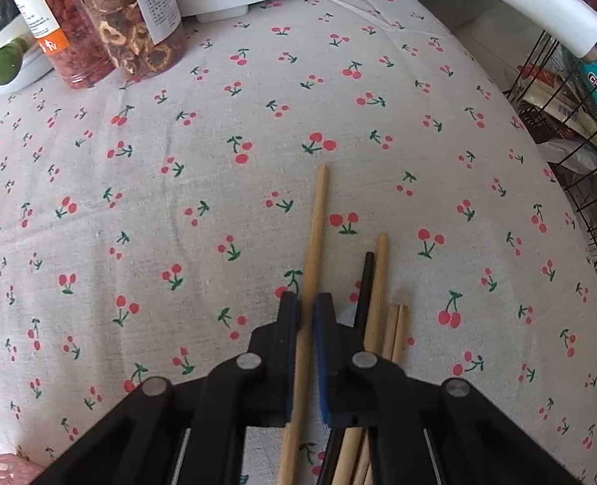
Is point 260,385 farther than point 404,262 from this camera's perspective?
No

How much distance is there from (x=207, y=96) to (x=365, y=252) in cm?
12.7

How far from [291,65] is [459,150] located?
11.6cm

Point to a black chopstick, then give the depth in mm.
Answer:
(366, 275), 129 mm

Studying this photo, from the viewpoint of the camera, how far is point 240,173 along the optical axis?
0.476 feet

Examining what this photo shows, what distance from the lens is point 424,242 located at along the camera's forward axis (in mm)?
136

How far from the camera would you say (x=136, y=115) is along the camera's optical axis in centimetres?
15.6

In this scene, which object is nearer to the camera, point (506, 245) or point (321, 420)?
point (321, 420)

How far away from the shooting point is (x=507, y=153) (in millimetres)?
152

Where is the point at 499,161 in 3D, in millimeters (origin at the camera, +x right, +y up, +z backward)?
(123, 48, -150)

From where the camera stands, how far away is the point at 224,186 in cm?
14.3

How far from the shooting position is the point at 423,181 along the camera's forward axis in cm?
14.6

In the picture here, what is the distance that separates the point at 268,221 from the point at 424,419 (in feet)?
0.342

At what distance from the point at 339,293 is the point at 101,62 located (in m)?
0.224

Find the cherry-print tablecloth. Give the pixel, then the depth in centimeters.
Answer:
(170, 211), 13.9 centimeters

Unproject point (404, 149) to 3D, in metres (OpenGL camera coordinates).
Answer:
(0.057, 0.050, -0.151)

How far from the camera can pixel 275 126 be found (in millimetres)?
154

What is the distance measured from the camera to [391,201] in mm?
142

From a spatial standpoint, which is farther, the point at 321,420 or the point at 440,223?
the point at 440,223
